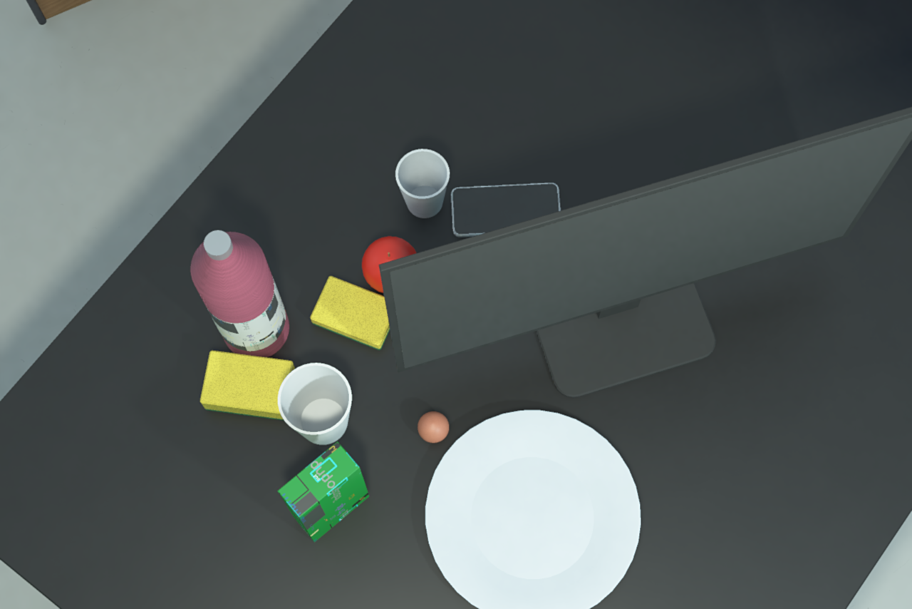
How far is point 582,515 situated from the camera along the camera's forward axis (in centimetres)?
186.1

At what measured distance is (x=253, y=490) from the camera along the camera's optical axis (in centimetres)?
188.0

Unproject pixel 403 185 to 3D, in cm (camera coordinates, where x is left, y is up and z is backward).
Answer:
(6.9, 15.8, -195.9)

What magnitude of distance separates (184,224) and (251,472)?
354mm

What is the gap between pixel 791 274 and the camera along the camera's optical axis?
1965 mm

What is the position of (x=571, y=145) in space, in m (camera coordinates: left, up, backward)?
(-0.158, 0.218, -2.028)

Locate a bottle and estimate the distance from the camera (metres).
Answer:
(240,293), 1.709 metres

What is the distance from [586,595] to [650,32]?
793mm

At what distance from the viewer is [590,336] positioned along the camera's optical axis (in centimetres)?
193.0

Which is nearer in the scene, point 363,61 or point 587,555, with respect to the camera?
point 587,555

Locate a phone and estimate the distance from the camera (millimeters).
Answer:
[500, 206], 1991 millimeters

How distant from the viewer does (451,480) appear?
1.866 m

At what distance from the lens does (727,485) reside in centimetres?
187.6

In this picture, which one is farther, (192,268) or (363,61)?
(363,61)

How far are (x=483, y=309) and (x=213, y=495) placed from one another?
0.444 meters

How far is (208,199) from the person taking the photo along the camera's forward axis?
2.008 m

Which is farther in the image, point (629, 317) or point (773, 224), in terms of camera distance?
point (629, 317)

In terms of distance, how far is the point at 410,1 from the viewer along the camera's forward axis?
2.102 metres

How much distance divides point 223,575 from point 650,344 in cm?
61.9
